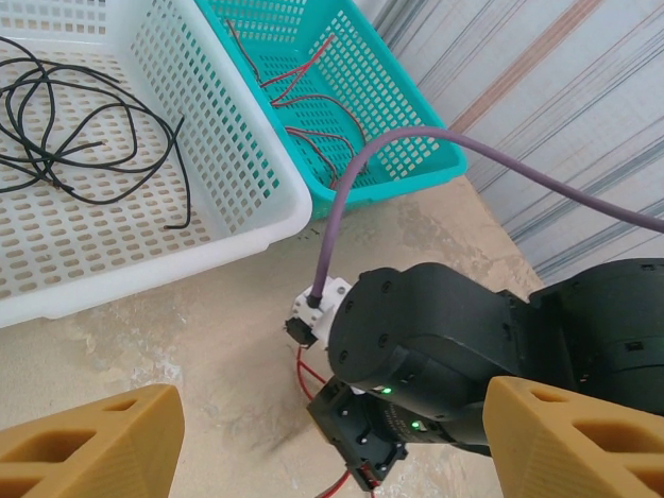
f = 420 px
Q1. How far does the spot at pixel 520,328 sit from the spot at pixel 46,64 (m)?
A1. 0.466 m

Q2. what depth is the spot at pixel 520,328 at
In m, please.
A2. 0.187 m

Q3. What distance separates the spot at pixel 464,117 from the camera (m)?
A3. 0.759 m

